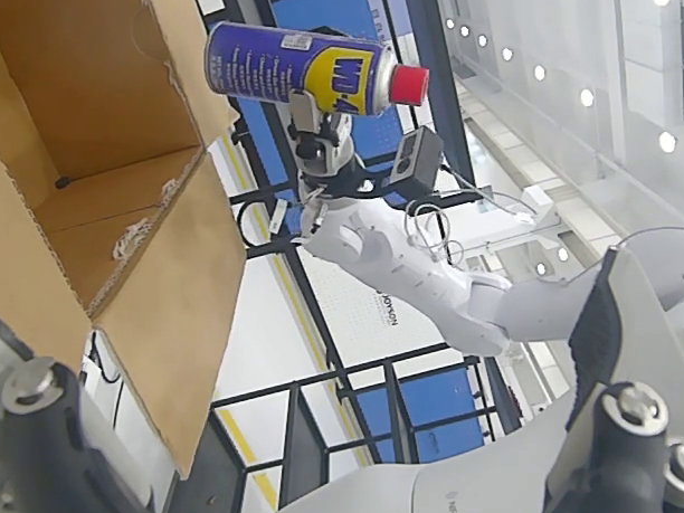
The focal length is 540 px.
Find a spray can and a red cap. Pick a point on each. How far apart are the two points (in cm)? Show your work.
Spray can: pixel (358, 76), depth ≈ 44.4 cm
Red cap: pixel (407, 81), depth ≈ 45.2 cm
Offset across the image ≈ 4.2 cm
Depth offset = 45.2 − 44.4 = 0.8 cm
Distance = √(offset across the image² + depth offset²) = √(4.2² + 0.8²) = 4.3 cm
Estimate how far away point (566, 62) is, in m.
5.961
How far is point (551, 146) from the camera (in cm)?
635.9
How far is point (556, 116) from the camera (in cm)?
639.2
